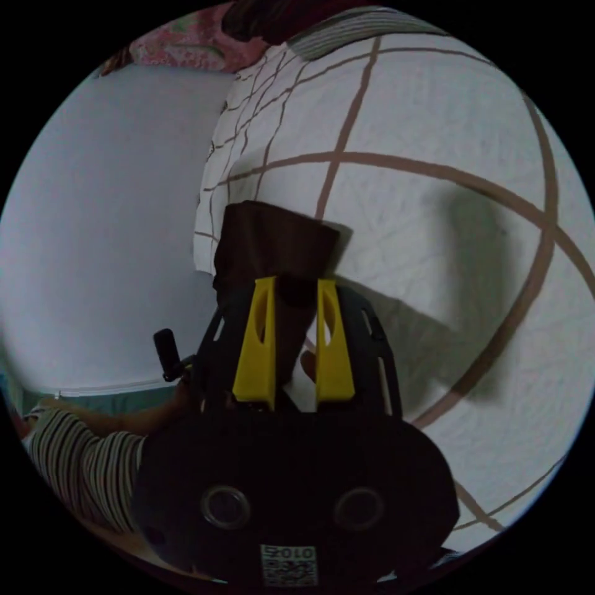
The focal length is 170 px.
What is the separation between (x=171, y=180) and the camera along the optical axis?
72.6 cm

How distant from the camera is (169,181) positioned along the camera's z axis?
72.3 centimetres

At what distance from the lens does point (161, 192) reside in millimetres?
729

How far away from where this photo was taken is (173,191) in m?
0.777

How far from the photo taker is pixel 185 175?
0.761m

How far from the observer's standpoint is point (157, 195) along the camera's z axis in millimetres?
724
